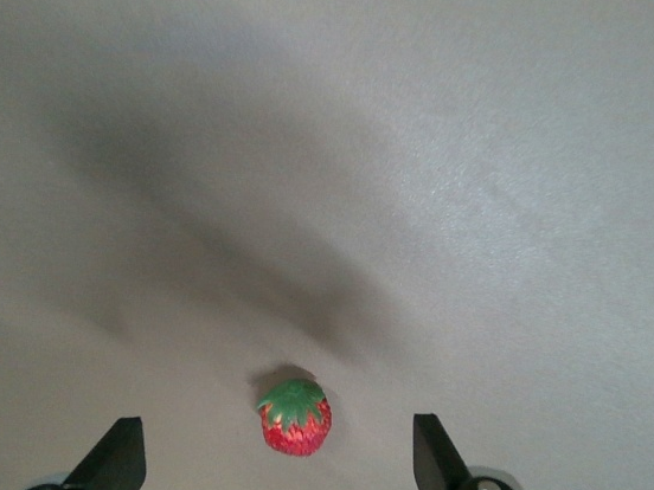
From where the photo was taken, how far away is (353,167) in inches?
7.28

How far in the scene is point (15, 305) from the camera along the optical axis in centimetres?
20.4

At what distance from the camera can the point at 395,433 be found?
8.27 inches

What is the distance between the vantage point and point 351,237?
0.19m

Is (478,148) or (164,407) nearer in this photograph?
(478,148)

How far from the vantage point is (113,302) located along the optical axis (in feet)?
0.66

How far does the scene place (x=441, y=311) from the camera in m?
0.20

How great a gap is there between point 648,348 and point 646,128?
0.09 m

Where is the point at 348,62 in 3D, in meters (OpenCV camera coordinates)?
(0.008, -0.069, 0.176)

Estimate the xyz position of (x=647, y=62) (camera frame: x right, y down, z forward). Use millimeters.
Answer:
(116, -66, 172)

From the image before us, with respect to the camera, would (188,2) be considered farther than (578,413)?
No

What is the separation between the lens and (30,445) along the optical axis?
0.723 ft

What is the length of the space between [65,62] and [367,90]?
120 mm

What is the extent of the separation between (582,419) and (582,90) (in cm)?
14.0

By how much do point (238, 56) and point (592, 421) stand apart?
21.7cm

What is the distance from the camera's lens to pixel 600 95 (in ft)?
0.57

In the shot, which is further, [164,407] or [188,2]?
[164,407]

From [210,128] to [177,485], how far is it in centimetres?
17.4

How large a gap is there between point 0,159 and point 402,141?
16.8cm

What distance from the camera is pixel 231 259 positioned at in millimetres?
196

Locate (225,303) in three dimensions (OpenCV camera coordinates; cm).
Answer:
(-4.5, 2.6, 20.0)
